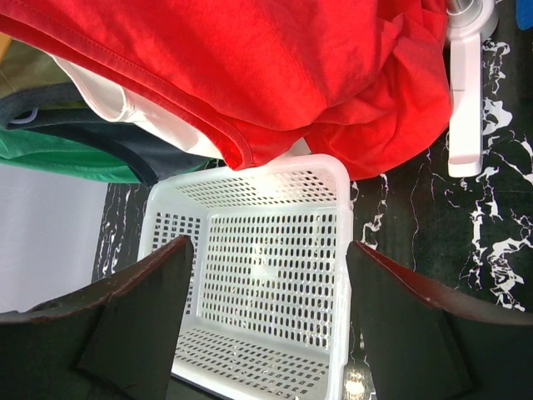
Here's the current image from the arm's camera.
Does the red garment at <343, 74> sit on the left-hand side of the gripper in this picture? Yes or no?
no
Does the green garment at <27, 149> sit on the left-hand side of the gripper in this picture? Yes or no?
yes
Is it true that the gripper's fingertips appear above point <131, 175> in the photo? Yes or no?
No.
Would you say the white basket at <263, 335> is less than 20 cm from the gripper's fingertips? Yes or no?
no
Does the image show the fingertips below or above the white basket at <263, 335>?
The fingertips appear above the white basket at <263, 335> in the image.
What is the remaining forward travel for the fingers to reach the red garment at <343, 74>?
The red garment at <343, 74>: 19 cm.
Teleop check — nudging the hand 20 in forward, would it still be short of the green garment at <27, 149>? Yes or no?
no
